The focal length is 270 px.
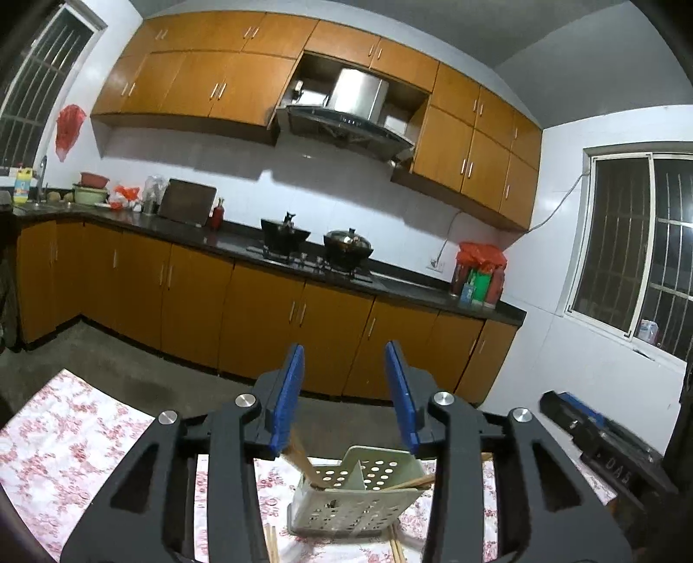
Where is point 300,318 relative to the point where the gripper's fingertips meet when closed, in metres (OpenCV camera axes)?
(-0.231, 0.159, 1.227)

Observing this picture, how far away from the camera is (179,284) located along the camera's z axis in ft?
3.976

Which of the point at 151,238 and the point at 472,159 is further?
the point at 472,159

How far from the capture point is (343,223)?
184.4cm

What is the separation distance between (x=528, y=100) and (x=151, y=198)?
3.011m

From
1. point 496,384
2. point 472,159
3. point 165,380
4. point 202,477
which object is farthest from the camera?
point 496,384

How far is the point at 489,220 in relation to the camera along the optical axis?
1918 mm

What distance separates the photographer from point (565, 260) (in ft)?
4.368

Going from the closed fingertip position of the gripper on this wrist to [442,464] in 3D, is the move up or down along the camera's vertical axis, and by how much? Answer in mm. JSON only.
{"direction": "down", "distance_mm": 18}

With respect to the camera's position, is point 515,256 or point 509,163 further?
point 515,256

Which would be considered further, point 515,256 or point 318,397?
point 515,256

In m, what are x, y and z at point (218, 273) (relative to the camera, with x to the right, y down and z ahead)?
(-0.640, -0.041, 1.240)

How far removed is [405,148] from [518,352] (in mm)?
1580

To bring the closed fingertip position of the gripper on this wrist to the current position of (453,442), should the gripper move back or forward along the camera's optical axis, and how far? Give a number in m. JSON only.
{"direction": "back", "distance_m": 0.066}

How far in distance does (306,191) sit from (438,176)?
2.903 feet

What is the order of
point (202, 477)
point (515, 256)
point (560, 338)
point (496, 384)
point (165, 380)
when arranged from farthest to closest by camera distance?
point (515, 256) → point (496, 384) → point (560, 338) → point (165, 380) → point (202, 477)

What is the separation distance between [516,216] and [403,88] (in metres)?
1.230

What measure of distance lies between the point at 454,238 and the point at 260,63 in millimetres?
1913

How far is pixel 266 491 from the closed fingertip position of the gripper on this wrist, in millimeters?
314

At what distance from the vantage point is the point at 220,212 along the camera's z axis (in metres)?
1.630

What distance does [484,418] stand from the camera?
0.254 ft

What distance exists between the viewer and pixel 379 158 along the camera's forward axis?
177.9 centimetres

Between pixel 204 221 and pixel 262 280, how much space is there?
0.760 metres

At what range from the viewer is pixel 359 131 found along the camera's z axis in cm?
135.3

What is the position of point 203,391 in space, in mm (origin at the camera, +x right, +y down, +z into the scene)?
(-765, 594, 1203)

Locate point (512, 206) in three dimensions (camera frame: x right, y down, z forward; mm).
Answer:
(1237, -555, 1650)

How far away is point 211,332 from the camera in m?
1.295
